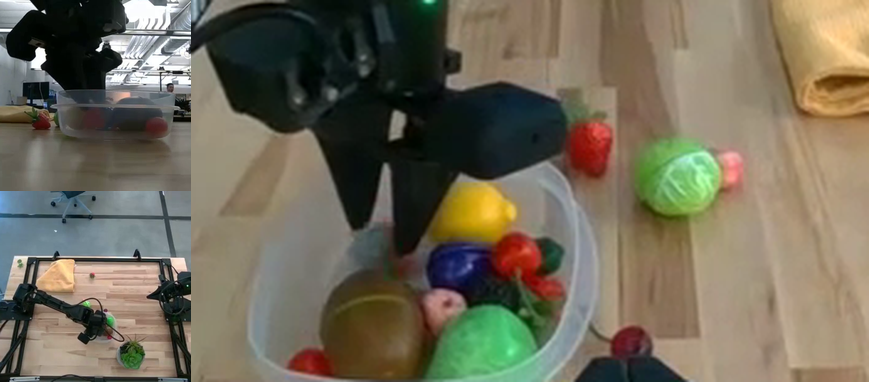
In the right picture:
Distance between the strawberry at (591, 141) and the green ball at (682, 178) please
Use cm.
Around 7.2 cm.

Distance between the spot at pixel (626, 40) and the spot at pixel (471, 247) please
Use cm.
Around 27.5 cm.

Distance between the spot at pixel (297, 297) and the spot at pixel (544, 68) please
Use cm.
Around 25.9 cm.

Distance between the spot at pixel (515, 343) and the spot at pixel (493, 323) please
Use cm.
Around 1.4 cm.

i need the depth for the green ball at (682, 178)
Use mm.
Around 457 mm.

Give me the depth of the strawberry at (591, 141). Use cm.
Around 50.5 cm.

